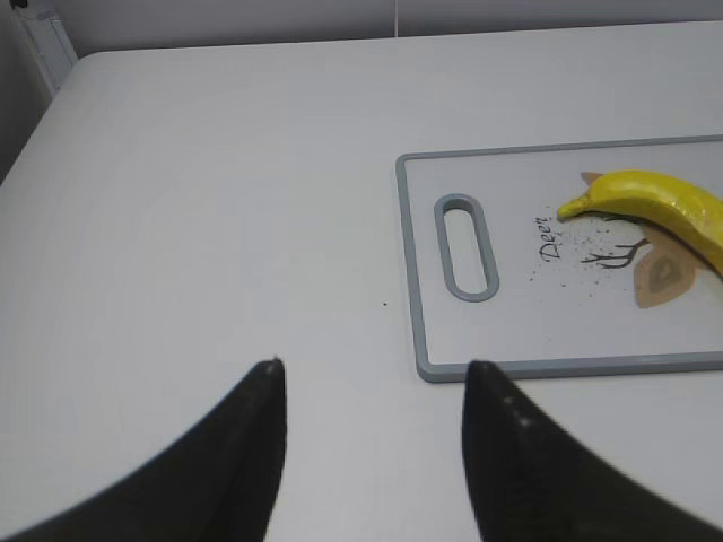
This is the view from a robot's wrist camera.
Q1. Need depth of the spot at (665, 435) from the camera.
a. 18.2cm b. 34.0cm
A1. b

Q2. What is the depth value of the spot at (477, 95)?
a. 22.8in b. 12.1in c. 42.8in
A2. a

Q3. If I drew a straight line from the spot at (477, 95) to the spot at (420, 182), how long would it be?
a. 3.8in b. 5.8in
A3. b

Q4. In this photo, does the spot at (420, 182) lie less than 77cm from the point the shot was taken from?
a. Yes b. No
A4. a

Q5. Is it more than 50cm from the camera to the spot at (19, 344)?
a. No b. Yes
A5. a

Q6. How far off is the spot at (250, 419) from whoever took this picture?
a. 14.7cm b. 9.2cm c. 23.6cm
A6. b

